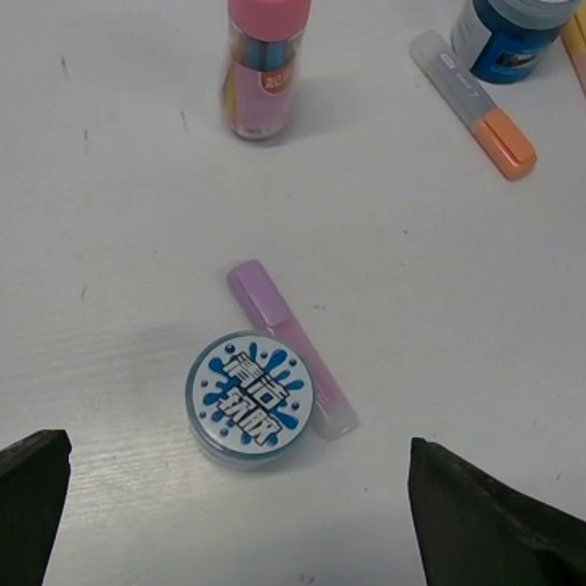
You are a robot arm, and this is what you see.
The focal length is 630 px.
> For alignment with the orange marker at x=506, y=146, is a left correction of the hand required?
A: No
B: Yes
A
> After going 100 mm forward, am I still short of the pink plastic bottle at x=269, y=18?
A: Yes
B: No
A
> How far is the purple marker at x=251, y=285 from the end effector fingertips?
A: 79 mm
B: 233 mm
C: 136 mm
B
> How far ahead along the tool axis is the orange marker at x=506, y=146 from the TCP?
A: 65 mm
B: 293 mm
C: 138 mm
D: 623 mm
B
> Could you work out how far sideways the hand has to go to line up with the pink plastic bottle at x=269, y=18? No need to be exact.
Right: 8 mm.
